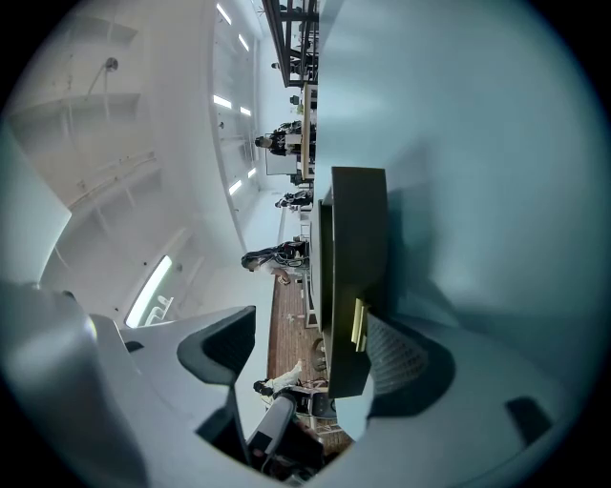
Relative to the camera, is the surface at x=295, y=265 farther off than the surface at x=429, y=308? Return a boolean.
true
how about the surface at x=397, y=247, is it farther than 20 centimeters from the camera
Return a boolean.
false
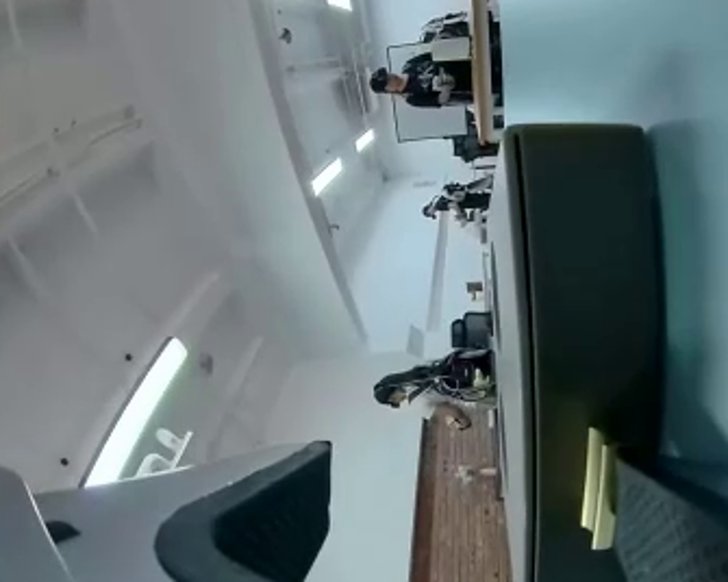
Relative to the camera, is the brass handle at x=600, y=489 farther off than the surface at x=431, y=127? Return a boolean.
false
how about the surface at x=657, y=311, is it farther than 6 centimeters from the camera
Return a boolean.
true
